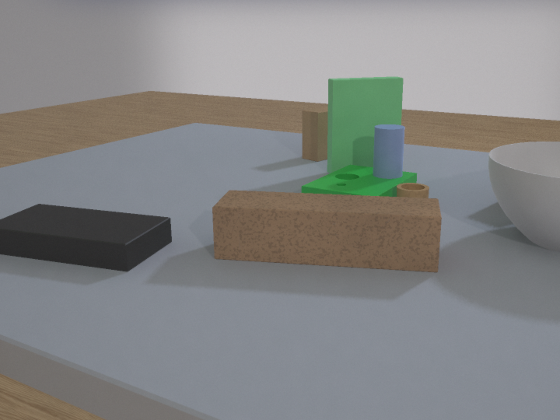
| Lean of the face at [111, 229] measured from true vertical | 90 degrees |
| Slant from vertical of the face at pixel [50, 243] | 0 degrees |
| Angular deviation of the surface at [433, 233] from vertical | 0 degrees |
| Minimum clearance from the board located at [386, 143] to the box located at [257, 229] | 99 mm |
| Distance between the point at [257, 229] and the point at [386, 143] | 245 mm |
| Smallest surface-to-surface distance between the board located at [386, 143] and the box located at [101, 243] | 174 mm |
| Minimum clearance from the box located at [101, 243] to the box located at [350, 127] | 280 mm |
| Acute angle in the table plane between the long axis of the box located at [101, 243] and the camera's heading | 71 degrees |
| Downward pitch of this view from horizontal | 17 degrees |
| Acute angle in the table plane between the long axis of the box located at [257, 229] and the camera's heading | 79 degrees |
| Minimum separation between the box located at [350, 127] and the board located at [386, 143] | 10 mm |
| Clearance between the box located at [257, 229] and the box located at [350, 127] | 239 mm |
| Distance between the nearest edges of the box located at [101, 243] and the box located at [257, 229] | 48 mm |
